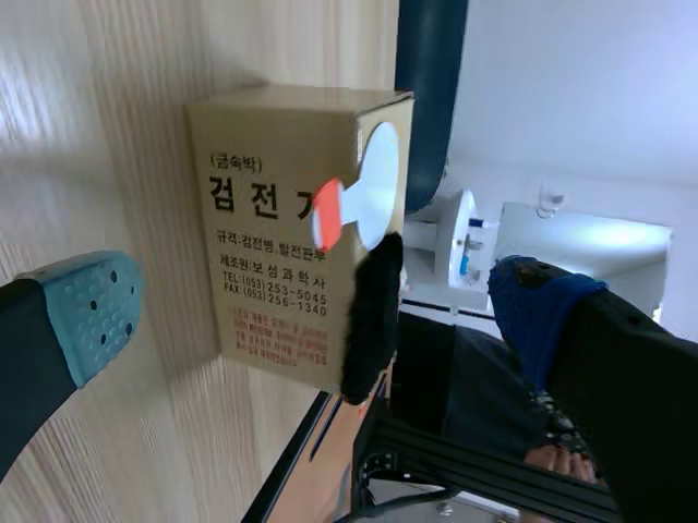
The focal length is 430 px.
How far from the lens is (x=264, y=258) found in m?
0.251

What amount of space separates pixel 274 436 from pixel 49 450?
0.255 metres

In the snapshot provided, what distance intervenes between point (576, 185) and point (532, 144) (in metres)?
0.457

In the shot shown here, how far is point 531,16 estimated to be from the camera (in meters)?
1.466

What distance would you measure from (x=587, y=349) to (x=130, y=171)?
0.675ft

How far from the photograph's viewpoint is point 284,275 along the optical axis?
0.250m

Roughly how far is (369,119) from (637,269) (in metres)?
2.845

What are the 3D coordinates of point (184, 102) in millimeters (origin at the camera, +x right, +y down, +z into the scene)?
(-92, -85, 230)

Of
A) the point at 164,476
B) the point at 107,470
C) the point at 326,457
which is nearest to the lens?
the point at 107,470

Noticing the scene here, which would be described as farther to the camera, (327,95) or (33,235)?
(327,95)

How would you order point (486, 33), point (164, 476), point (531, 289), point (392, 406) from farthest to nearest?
point (486, 33)
point (392, 406)
point (164, 476)
point (531, 289)

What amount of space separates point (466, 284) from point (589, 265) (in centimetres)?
77.7

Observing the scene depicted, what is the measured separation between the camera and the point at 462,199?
2323 millimetres

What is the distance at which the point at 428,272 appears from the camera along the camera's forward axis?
2.527m

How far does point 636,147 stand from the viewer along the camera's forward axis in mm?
2121

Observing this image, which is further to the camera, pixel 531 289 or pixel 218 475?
pixel 218 475

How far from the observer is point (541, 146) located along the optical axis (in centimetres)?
234.1

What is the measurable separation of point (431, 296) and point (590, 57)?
4.684 feet

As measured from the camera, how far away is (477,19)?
1.540 meters

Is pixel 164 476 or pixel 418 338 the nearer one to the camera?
pixel 164 476

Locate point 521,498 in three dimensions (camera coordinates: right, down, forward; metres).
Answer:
(0.306, 0.441, 0.776)

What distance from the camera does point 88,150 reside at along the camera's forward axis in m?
0.183

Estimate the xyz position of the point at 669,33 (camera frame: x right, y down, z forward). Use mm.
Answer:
(1036, -747, 1391)
